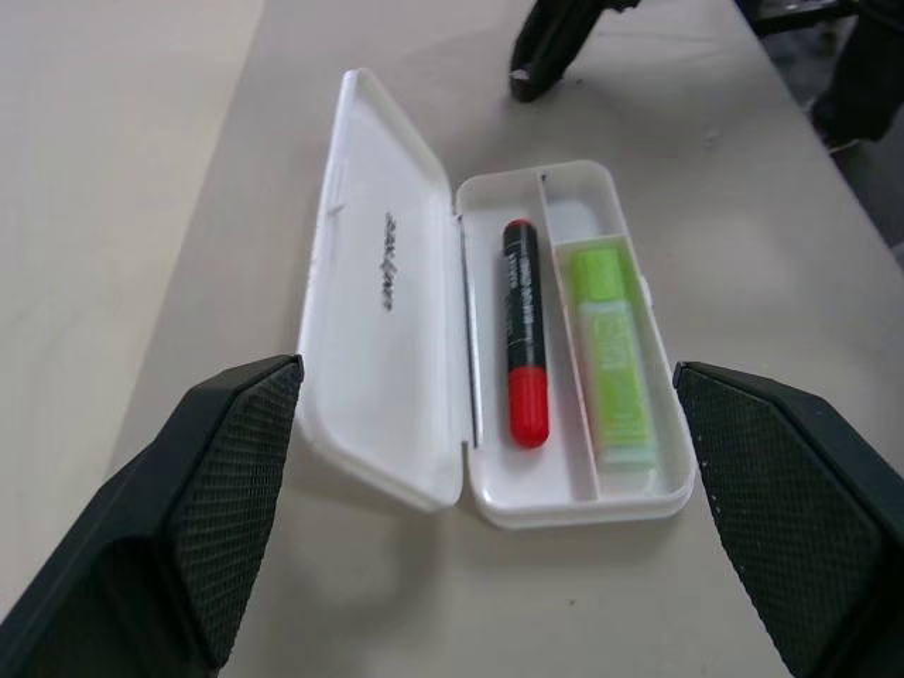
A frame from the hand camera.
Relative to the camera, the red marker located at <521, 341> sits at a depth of 0.248 m.
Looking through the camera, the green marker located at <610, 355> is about 0.239 m away.
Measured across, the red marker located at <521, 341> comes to 0.016 m.
